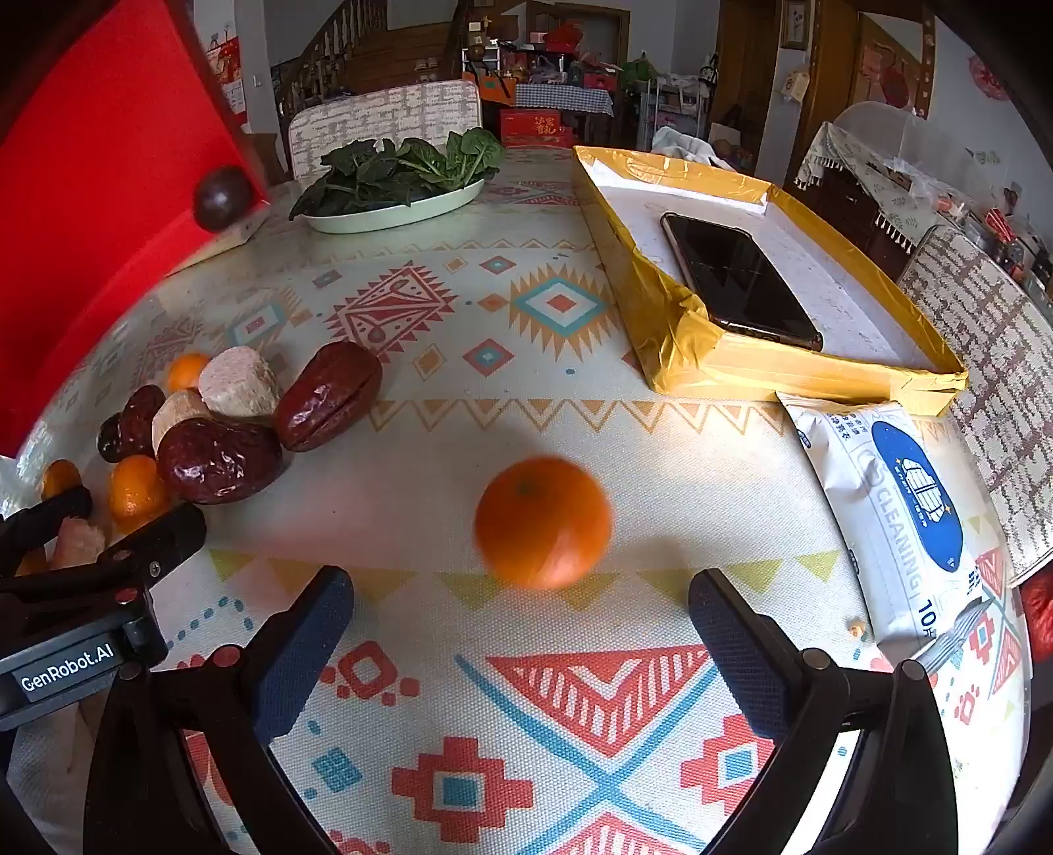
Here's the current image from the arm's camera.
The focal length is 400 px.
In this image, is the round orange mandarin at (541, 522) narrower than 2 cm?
no
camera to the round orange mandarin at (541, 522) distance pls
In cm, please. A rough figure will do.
about 10 cm
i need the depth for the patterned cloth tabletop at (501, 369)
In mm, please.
about 168 mm
